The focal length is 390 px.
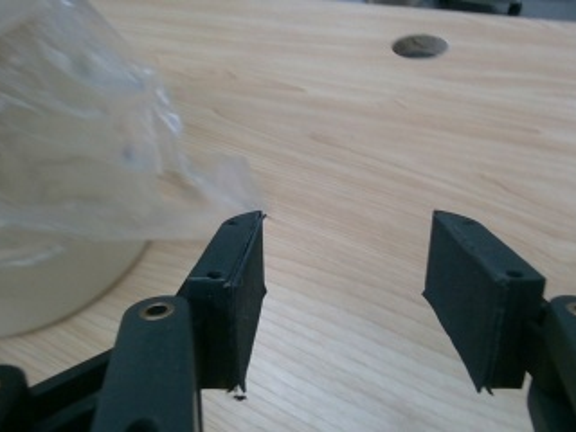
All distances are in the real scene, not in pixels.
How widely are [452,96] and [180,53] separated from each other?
27.1 cm

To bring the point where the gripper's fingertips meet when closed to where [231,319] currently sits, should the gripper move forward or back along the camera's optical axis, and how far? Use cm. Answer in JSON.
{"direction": "back", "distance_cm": 3.7}

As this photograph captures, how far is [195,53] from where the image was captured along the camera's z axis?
399mm

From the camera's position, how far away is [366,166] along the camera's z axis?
246 mm

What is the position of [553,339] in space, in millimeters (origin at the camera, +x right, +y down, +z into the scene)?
(45, 21, 62)

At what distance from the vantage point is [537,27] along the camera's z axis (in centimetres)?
33.7

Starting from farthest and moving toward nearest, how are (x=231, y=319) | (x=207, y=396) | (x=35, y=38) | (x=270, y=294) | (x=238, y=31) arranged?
(x=238, y=31) > (x=270, y=294) > (x=207, y=396) > (x=35, y=38) > (x=231, y=319)

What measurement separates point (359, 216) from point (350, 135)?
0.075m

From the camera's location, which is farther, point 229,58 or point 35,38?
point 229,58

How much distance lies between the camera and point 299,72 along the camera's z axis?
0.340 metres

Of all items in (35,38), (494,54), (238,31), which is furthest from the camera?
(238,31)

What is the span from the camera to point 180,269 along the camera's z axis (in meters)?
0.216

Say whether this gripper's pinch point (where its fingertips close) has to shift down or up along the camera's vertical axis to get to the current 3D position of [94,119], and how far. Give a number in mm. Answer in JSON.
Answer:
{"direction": "up", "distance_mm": 48}

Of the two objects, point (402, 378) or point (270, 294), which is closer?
point (402, 378)

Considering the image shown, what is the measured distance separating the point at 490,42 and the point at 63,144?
1.115 ft

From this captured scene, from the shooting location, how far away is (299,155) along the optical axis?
0.865 feet

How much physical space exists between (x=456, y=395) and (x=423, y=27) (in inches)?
13.29

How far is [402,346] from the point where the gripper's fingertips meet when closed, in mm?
83

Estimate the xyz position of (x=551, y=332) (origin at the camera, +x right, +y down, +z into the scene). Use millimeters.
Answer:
(45, 20, 63)

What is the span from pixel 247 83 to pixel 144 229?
182 millimetres

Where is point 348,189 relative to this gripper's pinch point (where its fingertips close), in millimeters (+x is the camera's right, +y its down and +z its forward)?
(20, -22, 124)

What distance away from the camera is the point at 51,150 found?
6.11 inches

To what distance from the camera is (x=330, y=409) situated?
6.16 inches

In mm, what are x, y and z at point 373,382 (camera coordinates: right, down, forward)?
(36, 69, 160)

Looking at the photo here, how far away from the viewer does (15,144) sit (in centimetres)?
14.4

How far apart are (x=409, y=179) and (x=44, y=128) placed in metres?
0.184

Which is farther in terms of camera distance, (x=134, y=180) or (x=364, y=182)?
(x=364, y=182)
